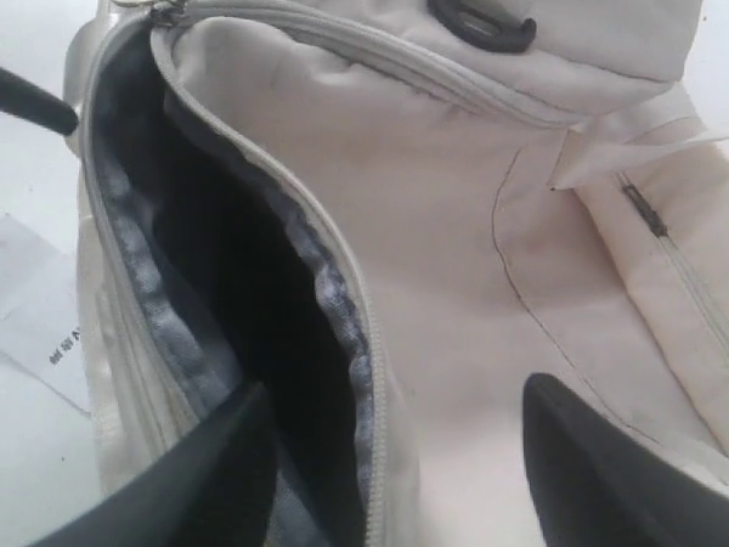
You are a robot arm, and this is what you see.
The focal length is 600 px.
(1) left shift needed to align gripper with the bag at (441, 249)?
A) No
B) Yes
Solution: A) No
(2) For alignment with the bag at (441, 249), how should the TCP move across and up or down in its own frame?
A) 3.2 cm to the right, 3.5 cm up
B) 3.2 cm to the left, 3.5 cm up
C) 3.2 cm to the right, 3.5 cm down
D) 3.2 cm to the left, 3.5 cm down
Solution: C) 3.2 cm to the right, 3.5 cm down
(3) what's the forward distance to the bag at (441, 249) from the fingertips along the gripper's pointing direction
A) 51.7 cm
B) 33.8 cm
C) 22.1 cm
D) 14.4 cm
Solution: C) 22.1 cm
